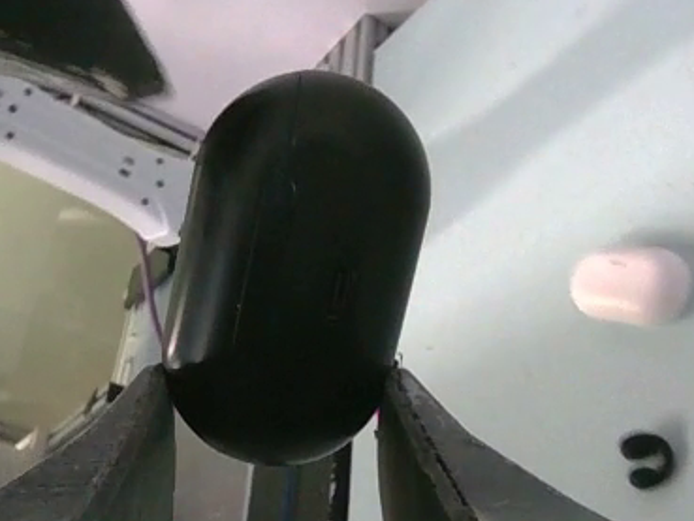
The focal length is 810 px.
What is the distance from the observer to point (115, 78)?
7.88 inches

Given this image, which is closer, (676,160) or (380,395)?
(380,395)

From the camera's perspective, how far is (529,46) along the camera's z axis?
609 millimetres

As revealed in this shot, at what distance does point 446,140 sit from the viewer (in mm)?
654

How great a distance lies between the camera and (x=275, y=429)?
13.1 cm

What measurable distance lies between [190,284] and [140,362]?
1.006m

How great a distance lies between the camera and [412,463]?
0.319ft

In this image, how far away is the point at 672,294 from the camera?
40.0 cm

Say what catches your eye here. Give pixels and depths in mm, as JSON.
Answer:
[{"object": "case", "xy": [299, 260], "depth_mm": 127}]

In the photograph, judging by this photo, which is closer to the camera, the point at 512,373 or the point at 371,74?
the point at 512,373

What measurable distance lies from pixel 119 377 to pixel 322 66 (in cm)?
55.2

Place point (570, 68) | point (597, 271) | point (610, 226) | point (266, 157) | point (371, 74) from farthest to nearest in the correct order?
point (371, 74)
point (570, 68)
point (610, 226)
point (597, 271)
point (266, 157)

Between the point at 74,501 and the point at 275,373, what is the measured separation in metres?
0.053

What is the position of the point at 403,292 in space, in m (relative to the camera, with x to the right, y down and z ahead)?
(0.009, 0.005, 0.135)

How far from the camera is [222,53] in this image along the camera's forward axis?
0.937 meters

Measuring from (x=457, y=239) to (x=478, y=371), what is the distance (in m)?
0.111

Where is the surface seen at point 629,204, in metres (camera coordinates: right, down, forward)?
(0.157, -0.031, 0.466)

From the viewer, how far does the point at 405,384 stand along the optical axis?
0.128m
